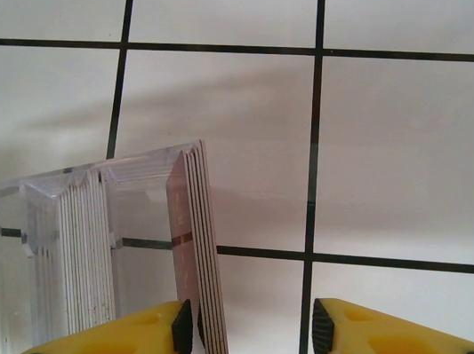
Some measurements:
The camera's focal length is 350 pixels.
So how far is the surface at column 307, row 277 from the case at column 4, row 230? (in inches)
5.9 in.
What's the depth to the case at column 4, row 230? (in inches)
6.8 in.
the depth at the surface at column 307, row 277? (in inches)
6.2 in.
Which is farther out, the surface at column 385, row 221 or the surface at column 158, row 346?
The surface at column 385, row 221.
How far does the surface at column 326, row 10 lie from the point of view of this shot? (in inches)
7.0 in.
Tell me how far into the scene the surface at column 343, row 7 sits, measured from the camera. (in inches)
7.0 in.
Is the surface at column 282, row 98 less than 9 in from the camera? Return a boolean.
True
